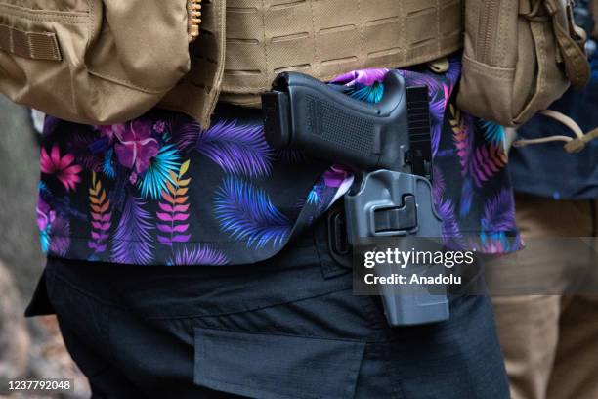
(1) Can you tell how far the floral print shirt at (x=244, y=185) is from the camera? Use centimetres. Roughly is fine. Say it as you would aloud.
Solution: one hundred fifteen centimetres
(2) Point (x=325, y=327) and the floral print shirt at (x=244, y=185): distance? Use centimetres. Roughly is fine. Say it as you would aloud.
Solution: fourteen centimetres
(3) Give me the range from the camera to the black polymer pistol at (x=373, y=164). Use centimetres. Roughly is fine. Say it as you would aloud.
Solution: one hundred fifteen centimetres
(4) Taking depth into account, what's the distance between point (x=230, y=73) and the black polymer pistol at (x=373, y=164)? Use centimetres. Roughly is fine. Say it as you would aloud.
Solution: fourteen centimetres
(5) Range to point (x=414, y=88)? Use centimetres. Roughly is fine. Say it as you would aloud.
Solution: one hundred seventeen centimetres
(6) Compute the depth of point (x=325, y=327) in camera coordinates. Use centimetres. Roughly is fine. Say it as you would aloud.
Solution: one hundred thirteen centimetres
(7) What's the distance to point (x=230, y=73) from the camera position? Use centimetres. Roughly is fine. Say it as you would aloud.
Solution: one hundred fifteen centimetres
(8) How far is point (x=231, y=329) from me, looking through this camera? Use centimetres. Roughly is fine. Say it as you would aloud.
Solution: one hundred fifteen centimetres
